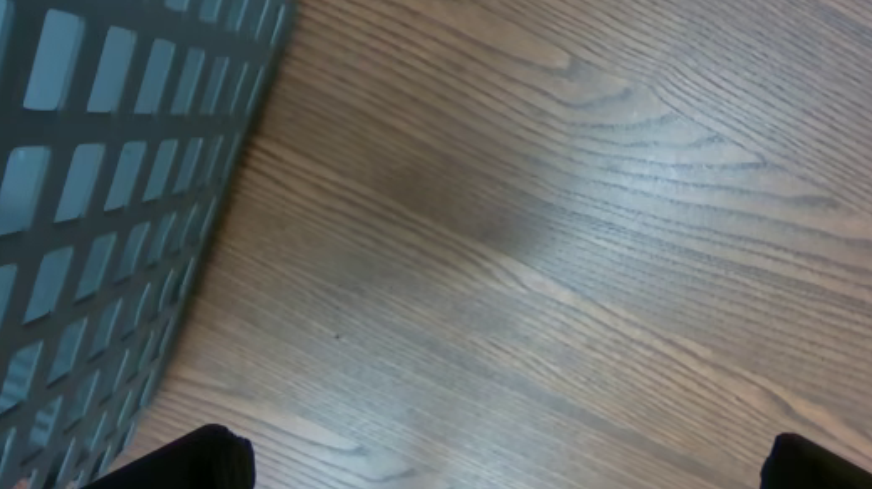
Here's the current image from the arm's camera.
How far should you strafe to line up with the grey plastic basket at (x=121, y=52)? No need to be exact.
It comes to 4 inches to the left.
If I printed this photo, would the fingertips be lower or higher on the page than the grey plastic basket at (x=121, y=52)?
The fingertips are lower in the photo.
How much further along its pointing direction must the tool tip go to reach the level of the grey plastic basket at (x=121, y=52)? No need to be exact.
The grey plastic basket at (x=121, y=52) is 4 inches ahead.
